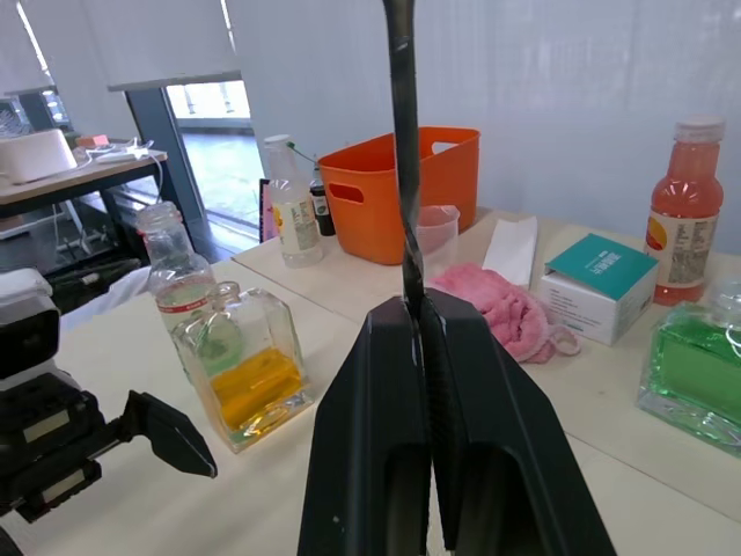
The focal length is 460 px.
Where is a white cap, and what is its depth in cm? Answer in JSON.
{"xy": [696, 127], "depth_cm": 42.9}
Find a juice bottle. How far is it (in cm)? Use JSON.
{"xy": [688, 197], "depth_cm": 44.3}
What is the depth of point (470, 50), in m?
0.853
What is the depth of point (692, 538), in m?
0.286
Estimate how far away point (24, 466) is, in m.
0.219
